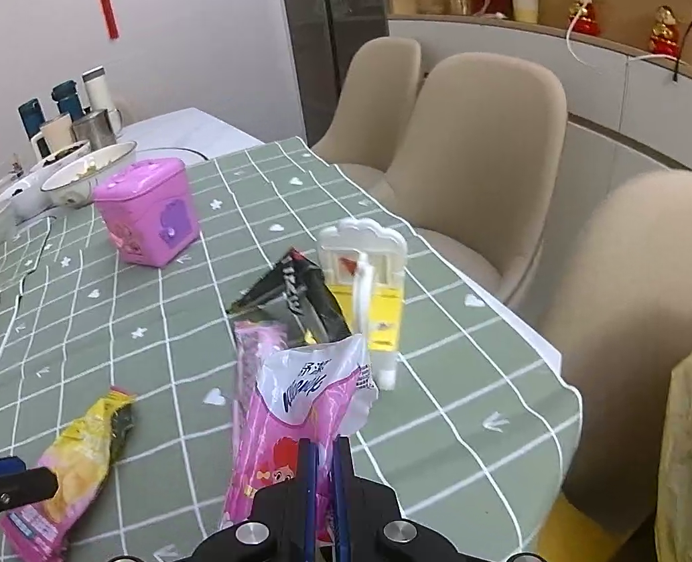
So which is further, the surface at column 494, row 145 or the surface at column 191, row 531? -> Seen from the camera, of the surface at column 494, row 145 and the surface at column 191, row 531 the further one is the surface at column 494, row 145.
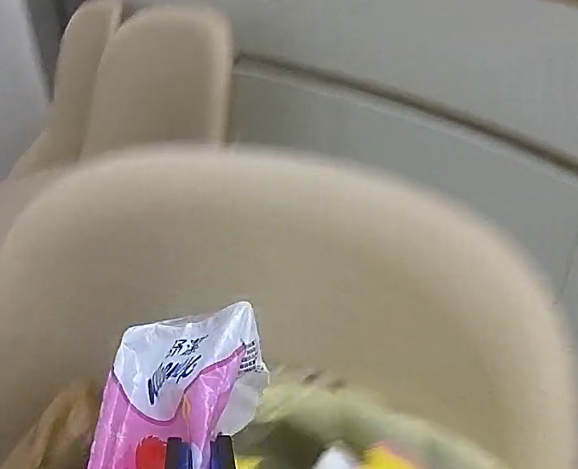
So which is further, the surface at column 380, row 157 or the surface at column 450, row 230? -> Seen from the camera, of the surface at column 380, row 157 and the surface at column 450, row 230 the further one is the surface at column 380, row 157.
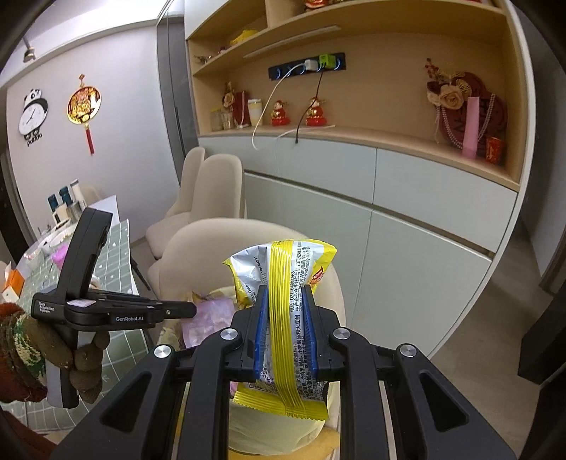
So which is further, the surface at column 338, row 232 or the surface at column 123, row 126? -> Seen from the camera, of the surface at column 338, row 232 and the surface at column 123, row 126 the further one is the surface at column 123, row 126.
